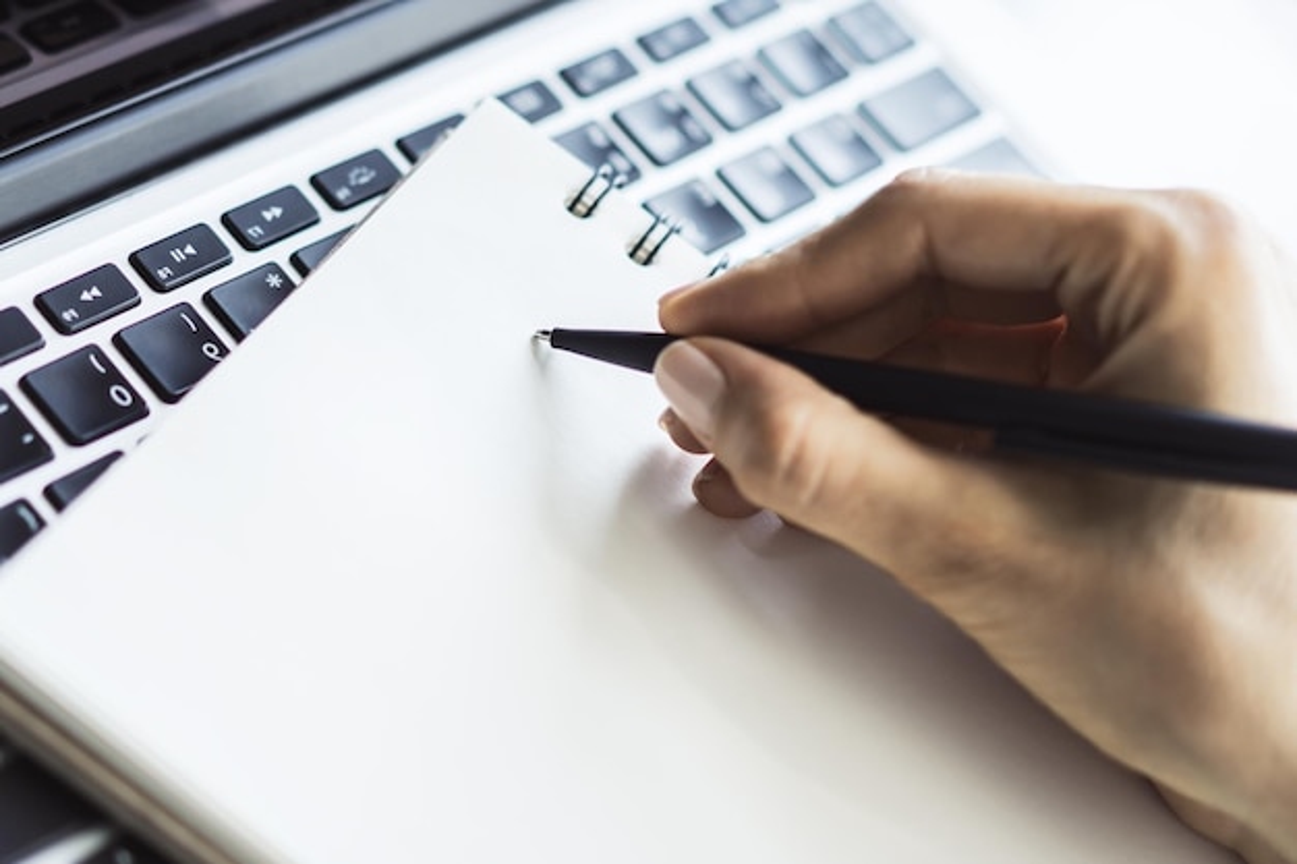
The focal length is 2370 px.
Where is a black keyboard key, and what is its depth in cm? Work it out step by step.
Position in the image: (85, 396)
Edges: (25, 378), (148, 415)
Size in pixels = √((148 − 25)² + (415 − 378)²) = 128 px
Real size ≈ 1.7 cm
Distance from the camera = focal length × real size / size in pixels = 2370 × 1.7 / 128 = 31.5 cm
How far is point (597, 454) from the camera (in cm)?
31.6
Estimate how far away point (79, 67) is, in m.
0.346
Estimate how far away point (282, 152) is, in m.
0.358
